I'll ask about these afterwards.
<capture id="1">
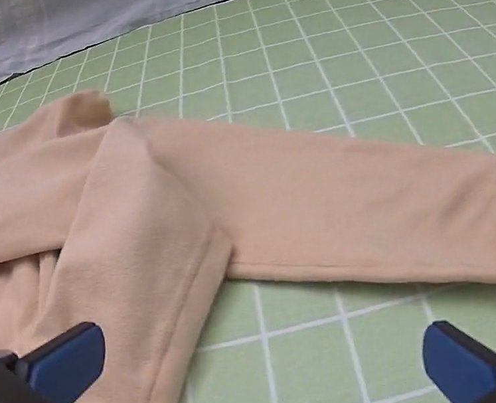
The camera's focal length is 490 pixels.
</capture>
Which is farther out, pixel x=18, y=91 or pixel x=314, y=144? pixel x=18, y=91
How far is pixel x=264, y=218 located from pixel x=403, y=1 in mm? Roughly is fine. 300 millimeters
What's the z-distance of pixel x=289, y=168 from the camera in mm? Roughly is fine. 308 millimeters
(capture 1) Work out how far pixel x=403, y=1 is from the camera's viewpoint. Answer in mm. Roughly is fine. 445 millimeters
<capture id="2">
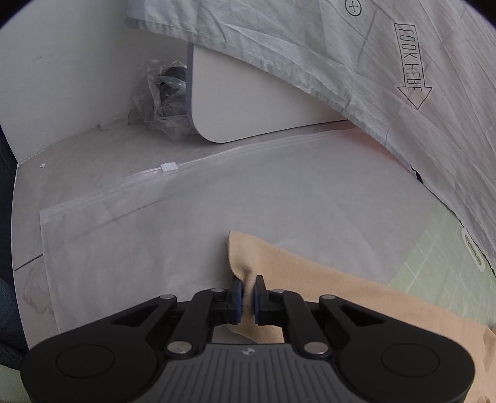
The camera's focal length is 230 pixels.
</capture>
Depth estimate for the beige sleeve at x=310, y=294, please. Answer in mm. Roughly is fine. 162 millimeters
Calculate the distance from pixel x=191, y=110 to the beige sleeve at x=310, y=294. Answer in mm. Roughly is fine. 194 millimeters
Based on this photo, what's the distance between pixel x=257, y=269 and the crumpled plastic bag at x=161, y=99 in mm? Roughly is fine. 204 millimeters
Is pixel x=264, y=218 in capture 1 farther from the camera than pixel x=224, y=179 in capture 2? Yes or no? yes
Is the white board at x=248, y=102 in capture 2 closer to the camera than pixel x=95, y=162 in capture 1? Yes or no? yes
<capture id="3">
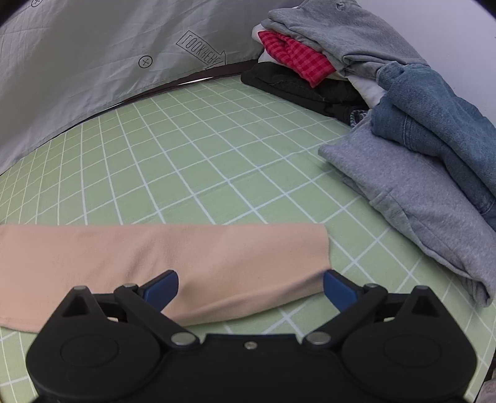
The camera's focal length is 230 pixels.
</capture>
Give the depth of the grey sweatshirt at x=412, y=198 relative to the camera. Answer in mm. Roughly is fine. 181 millimeters
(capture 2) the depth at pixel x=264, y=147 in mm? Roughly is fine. 267 millimeters
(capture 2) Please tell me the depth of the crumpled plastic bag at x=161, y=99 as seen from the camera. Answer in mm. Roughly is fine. 215 millimeters
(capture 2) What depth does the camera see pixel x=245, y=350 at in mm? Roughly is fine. 60 millimeters
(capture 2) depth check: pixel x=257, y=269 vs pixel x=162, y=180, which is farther pixel x=162, y=180
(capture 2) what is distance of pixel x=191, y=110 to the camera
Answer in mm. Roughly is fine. 199 millimeters
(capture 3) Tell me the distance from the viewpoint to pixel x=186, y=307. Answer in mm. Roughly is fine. 148 millimeters
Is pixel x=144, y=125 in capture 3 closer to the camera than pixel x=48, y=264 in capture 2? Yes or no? no
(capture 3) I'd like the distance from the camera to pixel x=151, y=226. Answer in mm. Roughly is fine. 194 millimeters
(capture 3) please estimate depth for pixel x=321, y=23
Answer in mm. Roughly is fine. 306 millimeters
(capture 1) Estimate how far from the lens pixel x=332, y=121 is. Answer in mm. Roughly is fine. 333 millimeters
